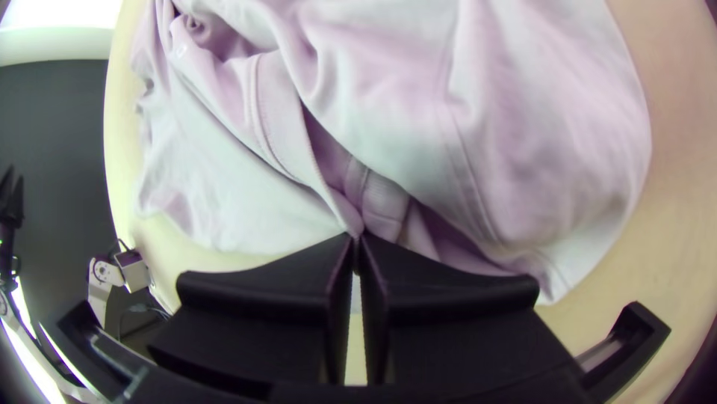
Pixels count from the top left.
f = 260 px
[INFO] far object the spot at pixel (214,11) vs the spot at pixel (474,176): spot at pixel (214,11)
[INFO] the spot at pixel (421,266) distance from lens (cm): 6
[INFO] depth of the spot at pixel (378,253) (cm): 7
